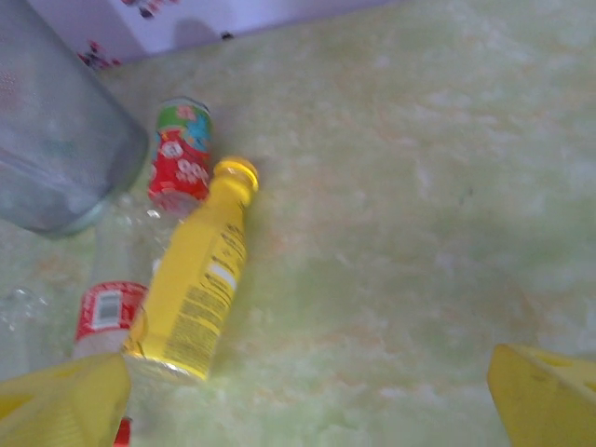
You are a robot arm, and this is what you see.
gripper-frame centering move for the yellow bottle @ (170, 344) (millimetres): left: 88 and down: 100
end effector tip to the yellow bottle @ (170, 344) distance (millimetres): 176
